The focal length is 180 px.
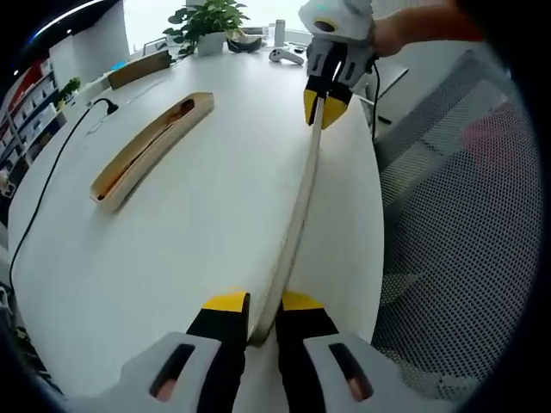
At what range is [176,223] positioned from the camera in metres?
0.148

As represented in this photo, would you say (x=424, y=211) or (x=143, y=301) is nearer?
(x=143, y=301)

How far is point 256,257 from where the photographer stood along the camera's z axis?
13.7 centimetres

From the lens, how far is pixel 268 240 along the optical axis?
146 mm

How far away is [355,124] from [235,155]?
21.7 cm

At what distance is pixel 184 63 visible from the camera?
1.791ft

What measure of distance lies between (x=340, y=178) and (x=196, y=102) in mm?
242

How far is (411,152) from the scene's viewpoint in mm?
187

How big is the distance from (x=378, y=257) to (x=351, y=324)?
6.5 cm

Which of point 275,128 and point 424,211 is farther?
point 275,128

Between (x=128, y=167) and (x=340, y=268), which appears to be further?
(x=128, y=167)

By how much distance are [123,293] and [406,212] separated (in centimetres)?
30.4

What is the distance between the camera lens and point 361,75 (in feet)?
0.486

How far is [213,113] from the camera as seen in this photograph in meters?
0.254

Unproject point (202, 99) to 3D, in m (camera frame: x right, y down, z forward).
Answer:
(-0.108, -0.177, 0.244)

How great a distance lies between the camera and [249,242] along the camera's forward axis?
14.4cm

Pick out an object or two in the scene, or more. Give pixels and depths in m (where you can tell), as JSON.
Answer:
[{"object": "grey mesh chair", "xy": [465, 249]}, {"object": "white round desk", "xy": [198, 232], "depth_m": 0.145}, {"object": "black cable", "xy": [52, 172]}]

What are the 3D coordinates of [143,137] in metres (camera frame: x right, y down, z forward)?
(-0.173, -0.098, 0.193)
